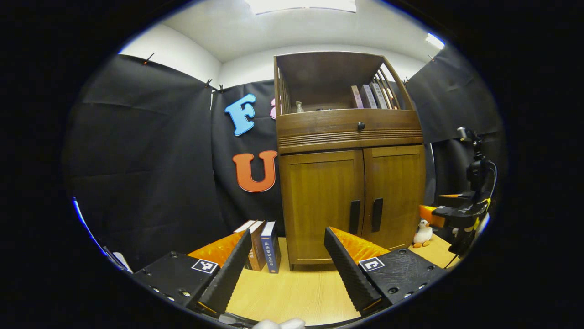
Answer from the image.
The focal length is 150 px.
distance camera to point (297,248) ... 0.471m
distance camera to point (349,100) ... 0.774m
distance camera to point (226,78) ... 1.273m
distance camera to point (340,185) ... 0.432m
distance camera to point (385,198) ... 0.413m
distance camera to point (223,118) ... 0.946m
